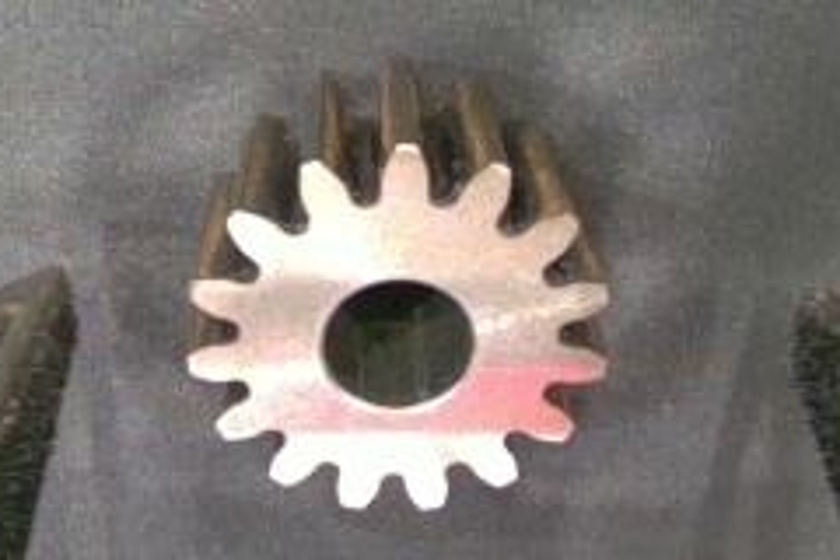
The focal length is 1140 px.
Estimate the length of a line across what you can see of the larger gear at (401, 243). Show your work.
Actual span ~ 4.3 cm
Opposite edges: (391, 472), (409, 66)
Span in the image = sqrt((409 - 391)**2 + (472 - 66)**2) = 406 px
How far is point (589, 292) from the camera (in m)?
0.114
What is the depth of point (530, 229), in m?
0.110
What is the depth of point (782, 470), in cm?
15.4
